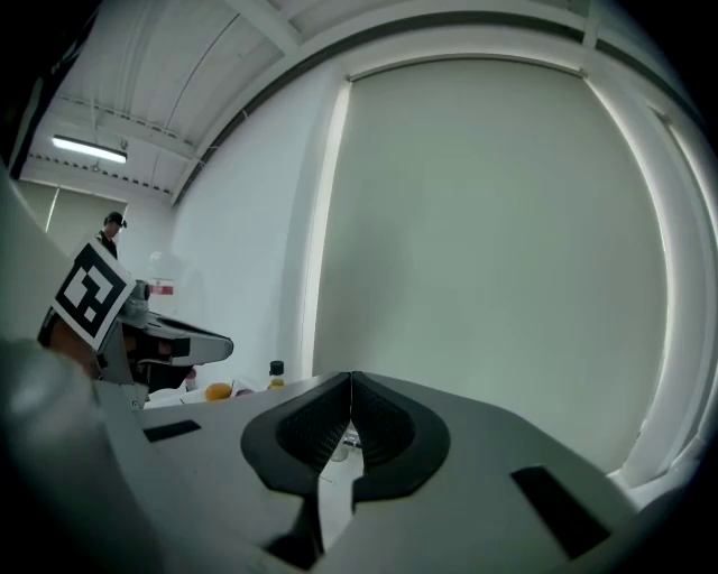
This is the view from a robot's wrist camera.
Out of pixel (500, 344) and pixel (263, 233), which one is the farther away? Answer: pixel (263, 233)
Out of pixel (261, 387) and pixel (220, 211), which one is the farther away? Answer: pixel (220, 211)
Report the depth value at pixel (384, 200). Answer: 0.487 m
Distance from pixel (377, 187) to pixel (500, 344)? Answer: 0.566 m
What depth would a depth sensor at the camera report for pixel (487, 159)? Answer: 0.358 m
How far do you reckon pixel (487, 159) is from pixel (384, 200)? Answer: 0.345 m
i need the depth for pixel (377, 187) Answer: 0.501 m
